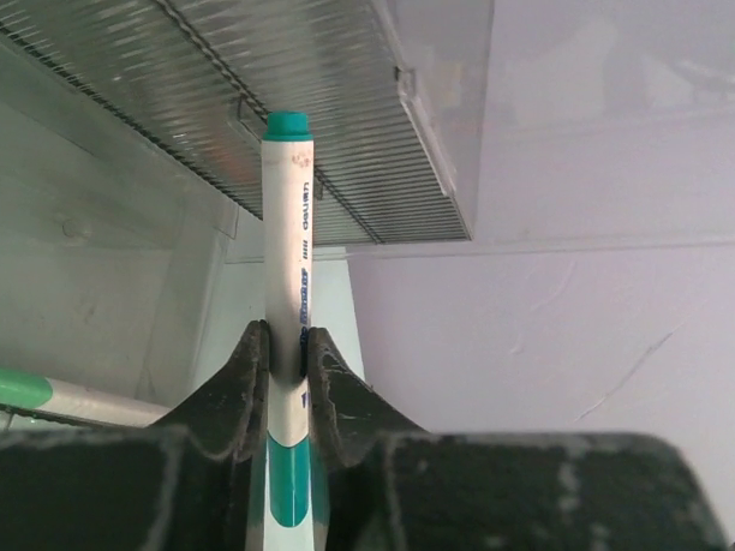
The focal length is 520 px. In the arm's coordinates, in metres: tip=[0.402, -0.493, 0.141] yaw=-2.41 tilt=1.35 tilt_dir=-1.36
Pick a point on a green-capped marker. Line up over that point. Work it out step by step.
Green-capped marker: at (46, 394)
Spot straight below the gripper: (8, 340)
Gap right in the picture ≈ 0.010 m
Gap up in the picture ≈ -0.021 m
Picture right, in the arm's axes = (cos(yaw), sin(yaw)) = (cos(-2.41), sin(-2.41)) = (-0.744, -0.668)
Picture up, in the arm's axes = (-sin(yaw), cos(yaw)) = (0.668, -0.744)
Move = gap right × picture right + gap up × picture up = 0.010 × (-0.744, -0.668) + (-0.021) × (0.668, -0.744) = (-0.021, 0.009) m
Target = tip + move = (0.402, -0.493) + (-0.021, 0.009) = (0.381, -0.484) m
Length of the move = √((-0.021)² + 0.009²) = 0.023 m
Lined up before moving (within 0.02 m)? 0.023 ≥ 0.02, so no
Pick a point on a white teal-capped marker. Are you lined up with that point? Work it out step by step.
White teal-capped marker: at (286, 244)
Spot straight below the gripper: (8, 340)
Gap right in the picture ≈ -0.025 m (measured parallel to the ground, though from here the point appears right of the landing spot)
Gap up in the picture ≈ 0.021 m
Picture right, in the arm's axes = (cos(yaw), sin(yaw)) = (cos(-2.41), sin(-2.41)) = (-0.744, -0.668)
Picture up, in the arm's axes = (-sin(yaw), cos(yaw)) = (0.668, -0.744)
Move = gap right × picture right + gap up × picture up = -0.025 × (-0.744, -0.668) + 0.021 × (0.668, -0.744) = (0.033, 0.001) m
Target = tip + move = (0.402, -0.493) + (0.033, 0.001) = (0.435, -0.492) m
Length of the move = √(0.033² + 0.001²) = 0.033 m
Lined up (within 0.02 m)? 0.033 ≥ 0.02, so no
